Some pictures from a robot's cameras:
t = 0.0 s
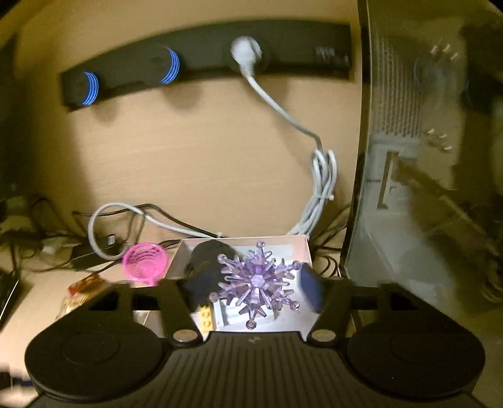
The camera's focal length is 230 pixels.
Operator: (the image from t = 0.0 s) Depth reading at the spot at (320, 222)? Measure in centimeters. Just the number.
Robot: 36.5
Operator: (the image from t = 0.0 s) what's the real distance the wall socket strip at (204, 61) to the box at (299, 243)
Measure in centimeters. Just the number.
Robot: 29.8
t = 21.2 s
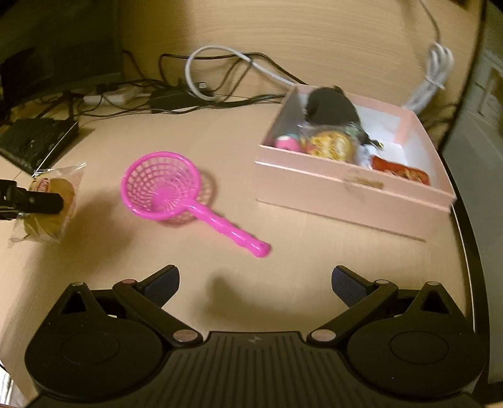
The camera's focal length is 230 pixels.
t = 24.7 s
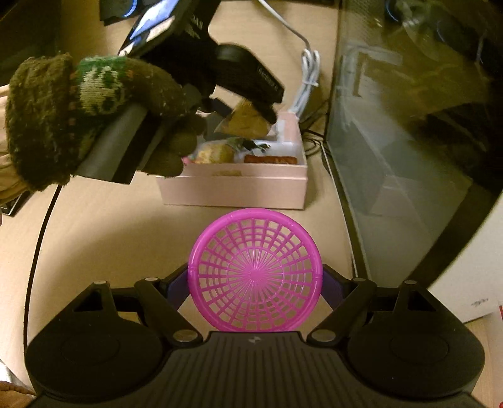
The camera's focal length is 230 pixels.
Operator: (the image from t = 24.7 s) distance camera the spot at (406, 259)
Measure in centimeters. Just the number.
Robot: 13.8
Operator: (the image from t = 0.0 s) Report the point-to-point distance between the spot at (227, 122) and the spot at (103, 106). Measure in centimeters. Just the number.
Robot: 23.0
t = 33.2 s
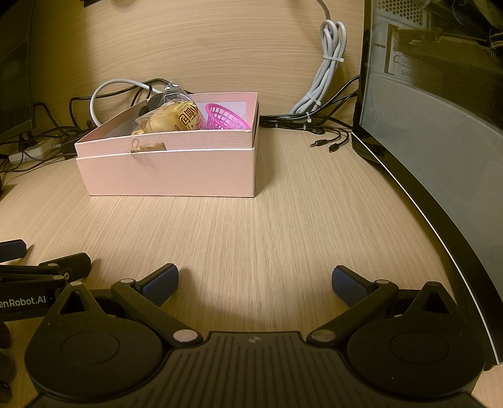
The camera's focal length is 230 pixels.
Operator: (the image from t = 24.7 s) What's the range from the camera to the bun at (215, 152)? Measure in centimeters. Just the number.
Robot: 32.6
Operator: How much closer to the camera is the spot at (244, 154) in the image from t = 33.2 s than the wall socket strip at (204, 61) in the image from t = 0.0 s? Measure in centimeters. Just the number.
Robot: 7.5
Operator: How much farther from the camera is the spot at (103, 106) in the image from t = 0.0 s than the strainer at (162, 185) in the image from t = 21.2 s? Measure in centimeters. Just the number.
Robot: 6.3
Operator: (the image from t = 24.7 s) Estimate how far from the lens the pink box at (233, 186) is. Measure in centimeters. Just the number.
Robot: 29.0
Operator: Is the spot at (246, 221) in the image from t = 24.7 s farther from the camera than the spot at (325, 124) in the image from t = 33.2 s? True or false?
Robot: False
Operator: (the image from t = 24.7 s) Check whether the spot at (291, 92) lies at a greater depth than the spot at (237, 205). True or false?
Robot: True
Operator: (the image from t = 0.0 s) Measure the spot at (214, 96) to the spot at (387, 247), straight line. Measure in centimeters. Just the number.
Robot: 30.5
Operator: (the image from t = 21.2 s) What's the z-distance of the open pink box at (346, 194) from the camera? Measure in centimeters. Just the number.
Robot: 20.3
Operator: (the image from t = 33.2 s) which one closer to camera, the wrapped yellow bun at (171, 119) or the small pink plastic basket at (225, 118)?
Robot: wrapped yellow bun
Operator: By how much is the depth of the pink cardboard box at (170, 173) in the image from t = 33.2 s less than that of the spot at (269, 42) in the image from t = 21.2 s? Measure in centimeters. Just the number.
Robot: 11.5
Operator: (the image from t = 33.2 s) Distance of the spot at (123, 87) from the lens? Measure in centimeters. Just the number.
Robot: 33.7
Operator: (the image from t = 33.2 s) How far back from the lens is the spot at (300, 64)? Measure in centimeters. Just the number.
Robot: 33.2
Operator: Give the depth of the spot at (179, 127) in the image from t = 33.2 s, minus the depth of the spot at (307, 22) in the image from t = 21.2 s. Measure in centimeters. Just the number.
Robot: -6.5
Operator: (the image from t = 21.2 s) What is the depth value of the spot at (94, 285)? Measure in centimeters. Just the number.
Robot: 17.7
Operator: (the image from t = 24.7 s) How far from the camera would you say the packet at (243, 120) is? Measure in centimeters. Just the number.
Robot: 26.7
